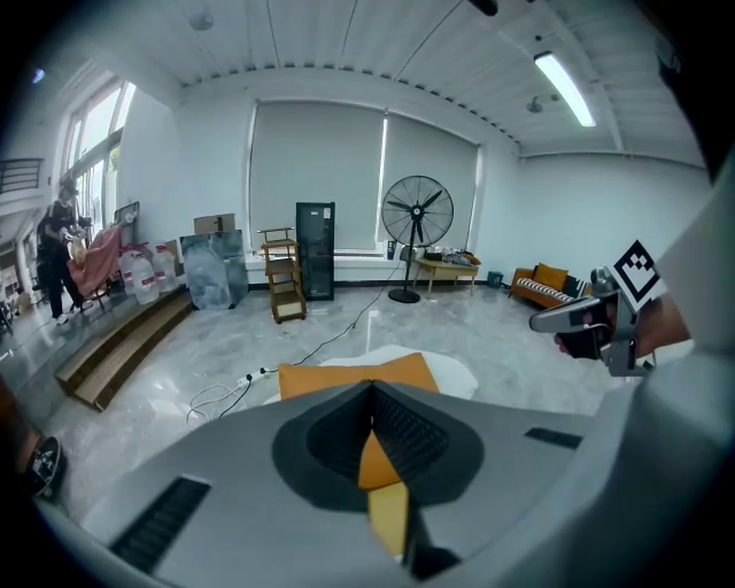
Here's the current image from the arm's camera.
[request] Range to point x=326, y=342?
(A) 1.30 meters (B) 2.02 meters
[reply] A
[request] What's the straight distance from the pillow near x=350, y=373 over to point x=256, y=289?
(A) 1.02 meters (B) 2.21 meters
[reply] B
[request] Taking depth into account, what's the distance between point x=234, y=348 and point x=326, y=342?
(A) 0.72 meters (B) 1.57 meters (C) 0.33 meters
[reply] A
[request] Tell me the distance between point x=255, y=261 and the standing fan near x=416, y=219.
(A) 4.40 meters (B) 2.05 meters (C) 0.45 meters (D) 0.96 meters
[reply] B
[request] If I'm looking through this camera, how far away is the standing fan near x=416, y=219?
(A) 1.79 meters (B) 3.32 meters
[reply] A
